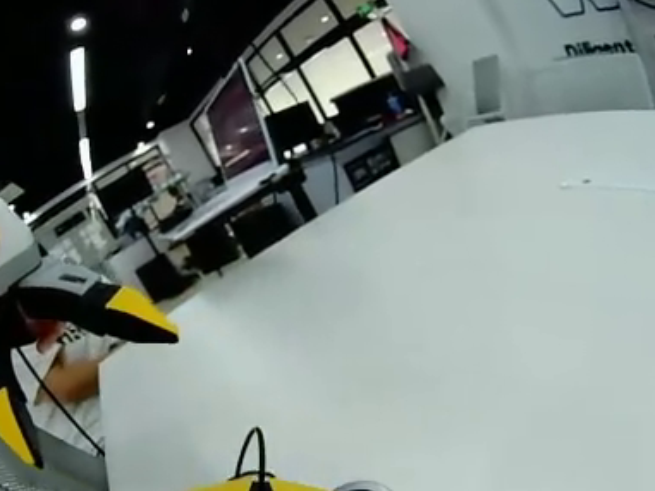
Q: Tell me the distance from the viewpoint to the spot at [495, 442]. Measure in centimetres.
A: 14.9 cm
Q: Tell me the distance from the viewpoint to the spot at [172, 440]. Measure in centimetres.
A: 23.7 cm
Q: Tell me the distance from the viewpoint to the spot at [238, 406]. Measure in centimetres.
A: 25.4 cm
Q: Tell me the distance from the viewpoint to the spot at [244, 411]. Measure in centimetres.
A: 24.6 cm
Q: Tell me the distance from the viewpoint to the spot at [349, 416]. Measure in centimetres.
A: 20.5 cm
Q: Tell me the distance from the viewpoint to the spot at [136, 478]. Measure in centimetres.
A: 20.4 cm
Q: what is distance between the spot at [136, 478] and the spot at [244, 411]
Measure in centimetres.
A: 10.3 cm
